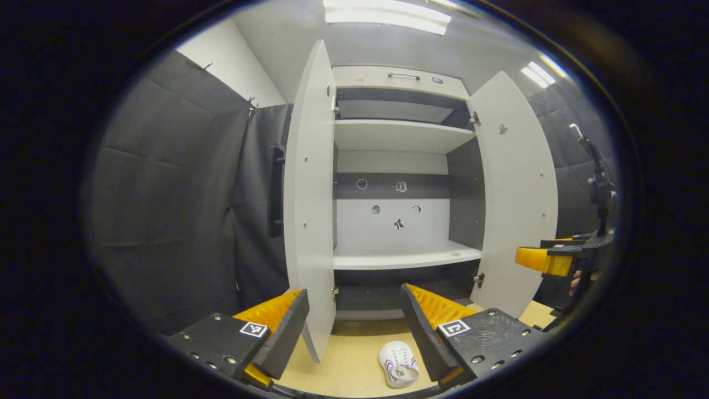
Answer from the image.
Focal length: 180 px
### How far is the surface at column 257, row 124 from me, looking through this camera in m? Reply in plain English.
Roughly 0.892 m from the viewpoint.

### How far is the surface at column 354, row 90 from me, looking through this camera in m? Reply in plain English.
Roughly 0.498 m from the viewpoint.

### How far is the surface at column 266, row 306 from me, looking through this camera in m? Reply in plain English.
Roughly 0.101 m from the viewpoint.

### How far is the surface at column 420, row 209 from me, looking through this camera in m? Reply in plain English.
Roughly 0.695 m from the viewpoint.

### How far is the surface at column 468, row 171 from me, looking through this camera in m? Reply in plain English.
Roughly 0.541 m from the viewpoint.

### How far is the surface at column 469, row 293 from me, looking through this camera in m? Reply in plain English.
Roughly 0.442 m from the viewpoint.

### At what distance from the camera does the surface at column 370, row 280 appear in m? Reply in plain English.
0.665 m or so.

